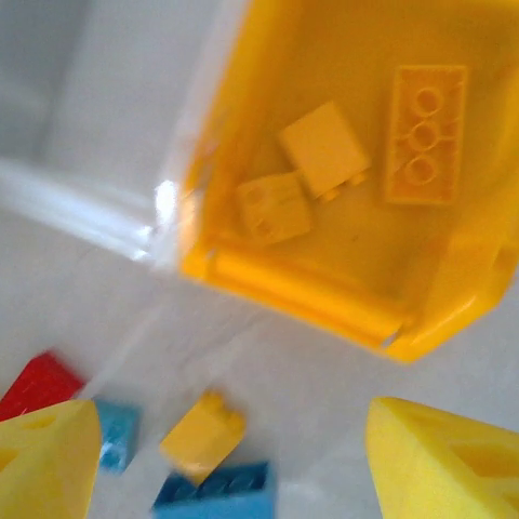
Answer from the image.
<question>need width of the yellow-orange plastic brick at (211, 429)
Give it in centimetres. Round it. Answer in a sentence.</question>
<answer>The yellow-orange plastic brick at (211, 429) is roughly 3 centimetres across.</answer>
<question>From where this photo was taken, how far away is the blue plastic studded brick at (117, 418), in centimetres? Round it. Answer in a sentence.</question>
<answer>The blue plastic studded brick at (117, 418) is at a depth of 24 centimetres.</answer>
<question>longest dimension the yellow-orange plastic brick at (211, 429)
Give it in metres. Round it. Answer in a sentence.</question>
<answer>The longest measurement of the yellow-orange plastic brick at (211, 429) is around 0.04 metres.</answer>
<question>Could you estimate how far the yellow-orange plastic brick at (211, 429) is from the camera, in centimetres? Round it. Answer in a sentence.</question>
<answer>The yellow-orange plastic brick at (211, 429) has a depth from the camera of 23 centimetres.</answer>
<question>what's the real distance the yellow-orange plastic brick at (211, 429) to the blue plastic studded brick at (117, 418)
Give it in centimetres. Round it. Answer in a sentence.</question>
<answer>The yellow-orange plastic brick at (211, 429) and the blue plastic studded brick at (117, 418) are 5 centimetres apart.</answer>
